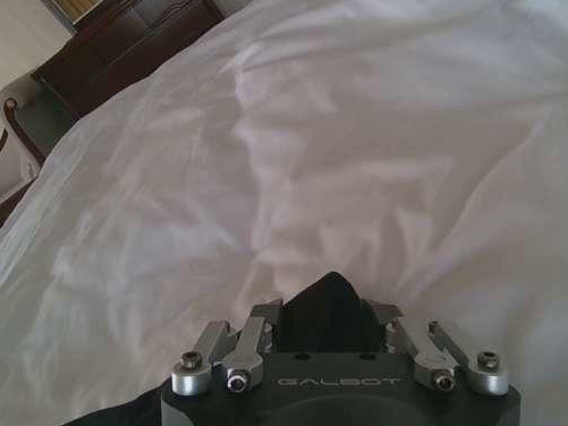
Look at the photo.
Of the point at (548, 414) and the point at (450, 126), the camera is farther from the point at (450, 126).
Along the camera's viewing axis, the point at (195, 23) is 270 cm out.
Of the point at (459, 37) and the point at (238, 159), the one in front from the camera's view is the point at (459, 37).
Taking depth into account, the point at (238, 159) and the point at (459, 37) are 24 cm apart.
The distance from the camera to the point at (57, 16) is 296 cm.
